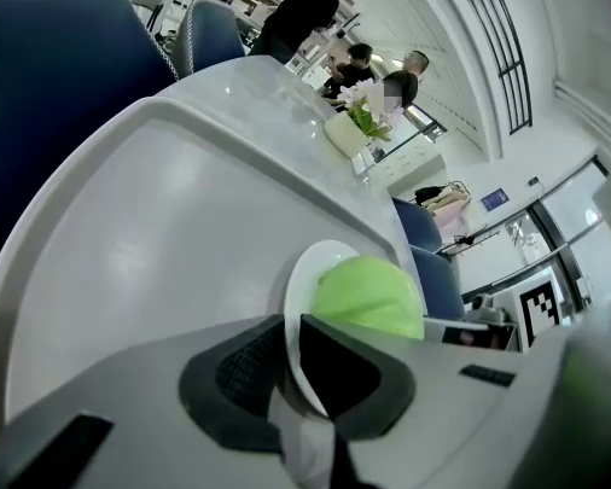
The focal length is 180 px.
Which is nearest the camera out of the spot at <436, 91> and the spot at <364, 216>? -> The spot at <364, 216>.
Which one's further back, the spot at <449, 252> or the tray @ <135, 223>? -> The spot at <449, 252>.
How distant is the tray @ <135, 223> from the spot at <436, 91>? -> About 5.69 m.
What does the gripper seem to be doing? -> gripping the edge of a white plate
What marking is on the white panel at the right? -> a black and white blocky square pattern
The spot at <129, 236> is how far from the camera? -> About 0.07 m.
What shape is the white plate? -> round
